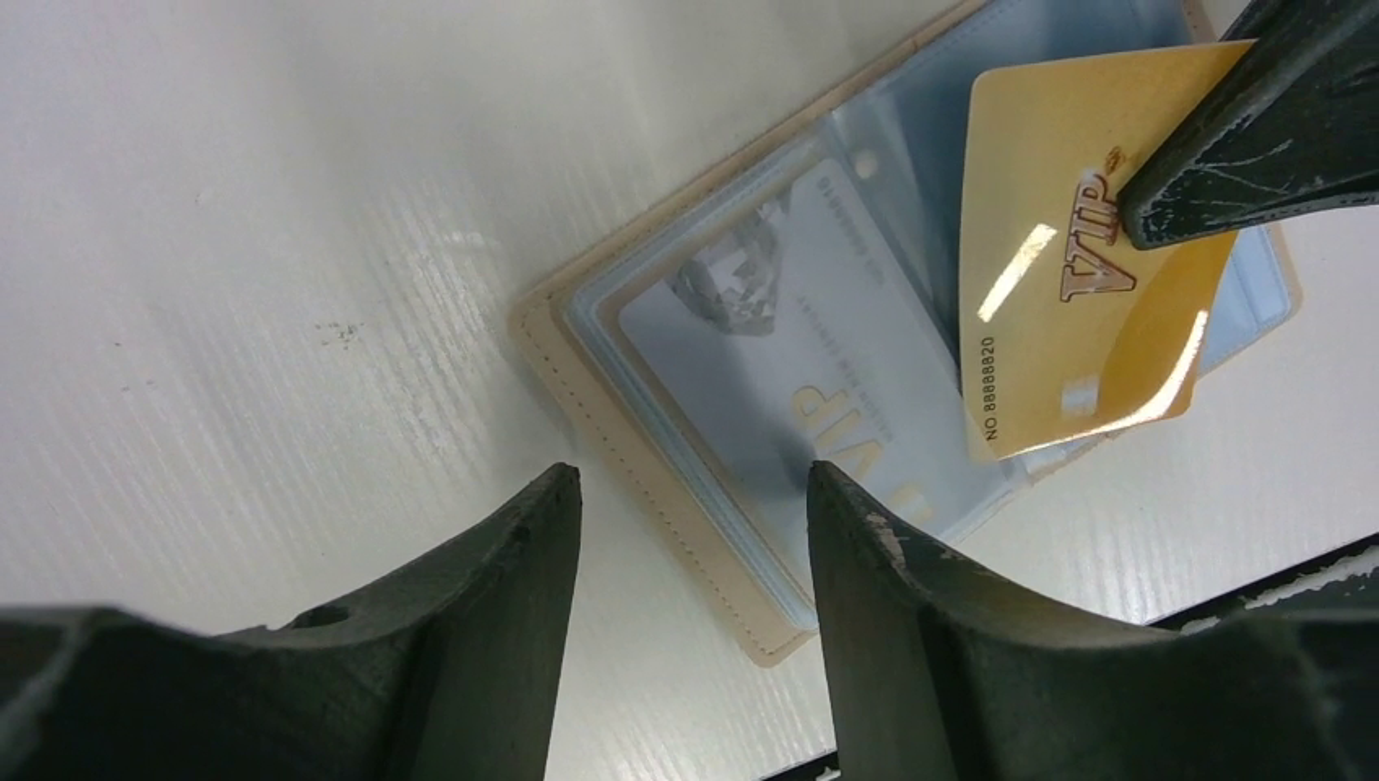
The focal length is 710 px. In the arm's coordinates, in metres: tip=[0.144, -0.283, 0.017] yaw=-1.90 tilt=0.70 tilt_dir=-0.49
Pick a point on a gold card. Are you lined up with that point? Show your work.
Gold card: pixel (1074, 244)
Where the gripper would land if it went straight down: (691, 480)
Gap right in the picture ~ 0.073 m
Gap up in the picture ~ 0.048 m
Picture right, in the arm's axes = (cos(yaw), sin(yaw)) = (cos(-1.90), sin(-1.90)) = (-0.323, -0.946)
Picture up, in the arm's axes = (-sin(yaw), cos(yaw)) = (0.946, -0.323)
Move = gap right * picture right + gap up * picture up = 0.073 * (-0.323, -0.946) + 0.048 * (0.946, -0.323) = (0.022, -0.085) m
New position = tip + move = (0.144, -0.283) + (0.022, -0.085) = (0.166, -0.368) m
Distance to move = sqrt(0.022**2 + (-0.085)**2) = 0.088 m
Lined up (within 0.02 m)? 0.088 >= 0.02, so no
